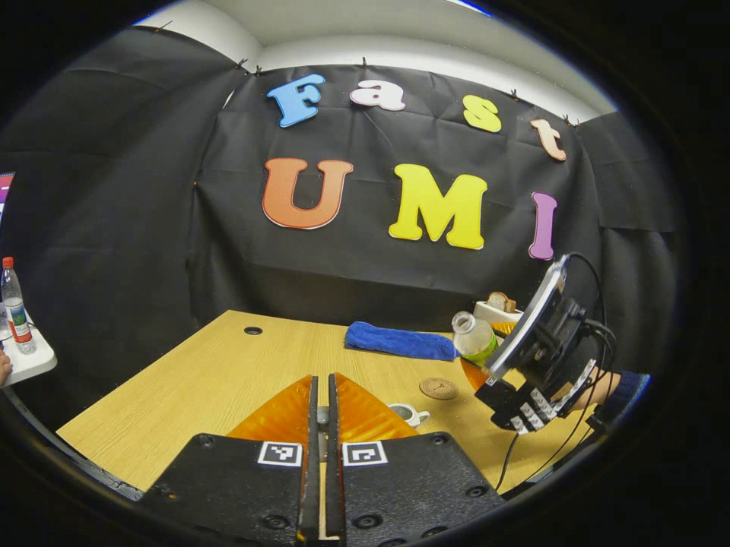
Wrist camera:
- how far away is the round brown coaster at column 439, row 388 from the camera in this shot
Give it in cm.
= 44.7
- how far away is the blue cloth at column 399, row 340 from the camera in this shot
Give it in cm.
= 64.8
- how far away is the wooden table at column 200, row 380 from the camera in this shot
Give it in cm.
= 31.9
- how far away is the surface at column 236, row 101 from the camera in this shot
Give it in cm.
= 70.5
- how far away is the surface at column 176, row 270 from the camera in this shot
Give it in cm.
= 64.6
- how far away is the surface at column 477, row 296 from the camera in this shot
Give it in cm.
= 78.5
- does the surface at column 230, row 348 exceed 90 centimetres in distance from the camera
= no
